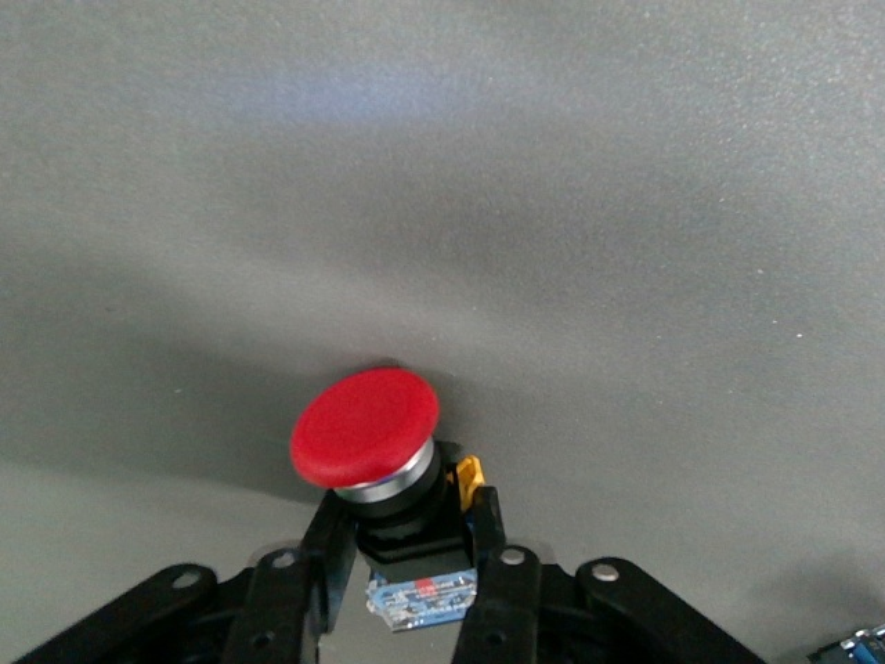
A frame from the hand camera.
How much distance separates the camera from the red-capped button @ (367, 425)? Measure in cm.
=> The depth is 12.9 cm.
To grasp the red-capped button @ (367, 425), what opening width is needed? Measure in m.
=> Close to 0.036 m.
